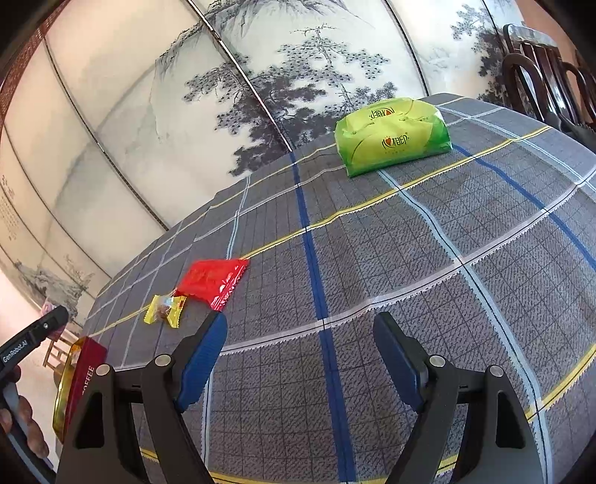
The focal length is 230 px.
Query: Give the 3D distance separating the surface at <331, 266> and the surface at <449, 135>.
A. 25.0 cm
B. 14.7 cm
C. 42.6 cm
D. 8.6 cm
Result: A
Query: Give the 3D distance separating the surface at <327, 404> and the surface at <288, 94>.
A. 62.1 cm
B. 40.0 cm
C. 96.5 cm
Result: A
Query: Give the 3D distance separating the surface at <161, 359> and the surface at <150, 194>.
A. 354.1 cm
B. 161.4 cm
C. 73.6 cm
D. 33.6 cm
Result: C
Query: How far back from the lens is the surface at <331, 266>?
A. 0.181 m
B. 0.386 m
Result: A
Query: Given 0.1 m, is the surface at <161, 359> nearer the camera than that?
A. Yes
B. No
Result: A
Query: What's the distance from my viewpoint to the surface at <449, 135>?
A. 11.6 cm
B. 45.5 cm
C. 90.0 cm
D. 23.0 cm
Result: D
